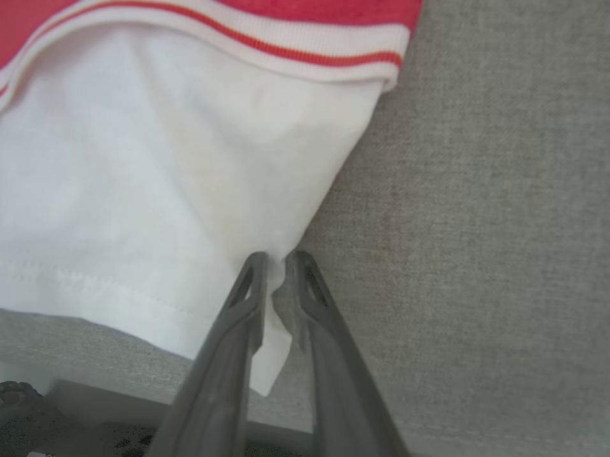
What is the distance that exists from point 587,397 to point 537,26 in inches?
4.40

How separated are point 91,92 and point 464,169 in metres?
0.11

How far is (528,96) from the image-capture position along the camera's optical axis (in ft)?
0.28

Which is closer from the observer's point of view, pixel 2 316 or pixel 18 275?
pixel 18 275

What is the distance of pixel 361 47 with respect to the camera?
8.0cm

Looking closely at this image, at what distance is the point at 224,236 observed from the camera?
0.310ft

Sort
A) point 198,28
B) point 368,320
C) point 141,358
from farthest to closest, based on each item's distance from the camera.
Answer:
point 141,358 → point 368,320 → point 198,28

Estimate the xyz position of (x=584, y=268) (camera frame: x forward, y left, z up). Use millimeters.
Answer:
(89, -79, -11)

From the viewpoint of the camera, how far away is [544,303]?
3.64 inches

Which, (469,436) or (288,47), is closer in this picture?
(288,47)

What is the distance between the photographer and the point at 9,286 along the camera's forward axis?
0.10 m

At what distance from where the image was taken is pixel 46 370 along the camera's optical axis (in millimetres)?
139

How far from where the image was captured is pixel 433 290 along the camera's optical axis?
0.313 ft

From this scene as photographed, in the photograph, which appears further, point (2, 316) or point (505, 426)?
point (2, 316)

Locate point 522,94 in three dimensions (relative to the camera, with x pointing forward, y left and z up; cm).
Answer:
(8.7, -6.0, 3.7)

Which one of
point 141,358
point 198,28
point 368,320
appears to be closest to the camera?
point 198,28

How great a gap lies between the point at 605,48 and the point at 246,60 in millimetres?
98

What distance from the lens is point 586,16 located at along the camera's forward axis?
0.276ft

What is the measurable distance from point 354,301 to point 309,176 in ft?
0.14

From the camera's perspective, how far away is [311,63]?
0.267 ft

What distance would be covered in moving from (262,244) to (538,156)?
0.266 feet

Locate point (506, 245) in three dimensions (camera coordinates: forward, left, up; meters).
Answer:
(0.091, -0.057, -0.005)

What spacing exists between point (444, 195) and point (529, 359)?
0.06 metres
